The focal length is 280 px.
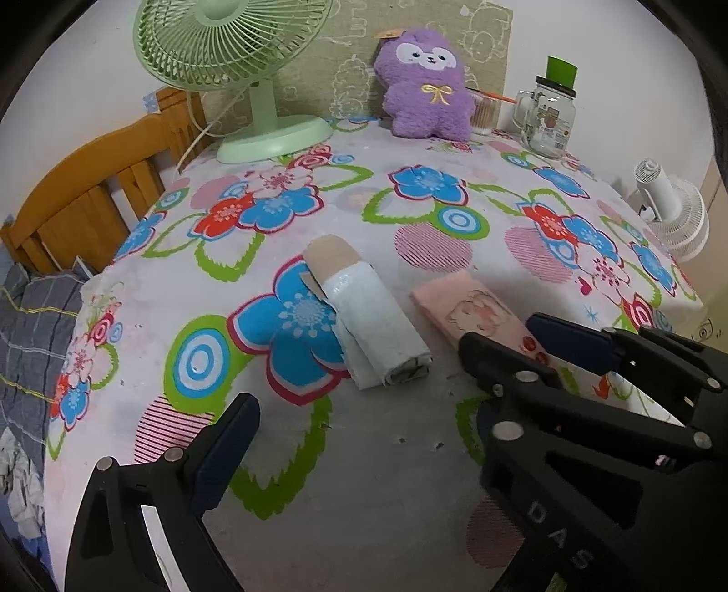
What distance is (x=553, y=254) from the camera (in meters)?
0.181

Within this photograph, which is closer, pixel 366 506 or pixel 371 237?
pixel 366 506

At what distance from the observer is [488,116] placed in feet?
1.130

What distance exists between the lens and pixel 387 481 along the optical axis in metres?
0.099

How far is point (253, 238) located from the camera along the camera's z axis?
0.190 meters

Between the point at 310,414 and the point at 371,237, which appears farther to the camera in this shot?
the point at 371,237

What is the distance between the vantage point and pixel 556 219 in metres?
0.215

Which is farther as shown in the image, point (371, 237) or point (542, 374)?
point (371, 237)

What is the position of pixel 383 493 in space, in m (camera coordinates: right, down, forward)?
(0.007, 0.070, 0.096)

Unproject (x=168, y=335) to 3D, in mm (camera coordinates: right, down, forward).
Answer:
(-121, 10, 139)

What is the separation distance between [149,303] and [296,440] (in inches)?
5.75

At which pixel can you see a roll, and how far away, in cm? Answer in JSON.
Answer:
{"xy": [369, 319], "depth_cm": 12.8}

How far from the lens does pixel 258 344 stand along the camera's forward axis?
0.137 meters

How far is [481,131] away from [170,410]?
532 mm

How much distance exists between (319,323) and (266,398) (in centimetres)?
4.7

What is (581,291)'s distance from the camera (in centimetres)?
15.9

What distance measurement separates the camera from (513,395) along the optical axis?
7.0cm

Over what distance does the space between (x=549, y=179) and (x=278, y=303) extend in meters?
0.360
